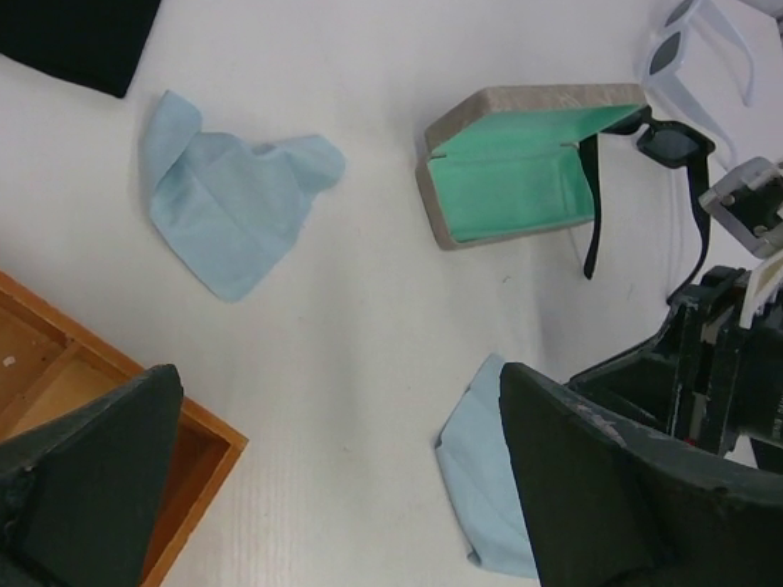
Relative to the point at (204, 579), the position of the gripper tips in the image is higher.
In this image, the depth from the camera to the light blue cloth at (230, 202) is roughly 31.4 cm.
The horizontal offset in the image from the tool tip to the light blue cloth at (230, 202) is 6.1 cm left.
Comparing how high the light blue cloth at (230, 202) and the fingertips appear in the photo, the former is higher.
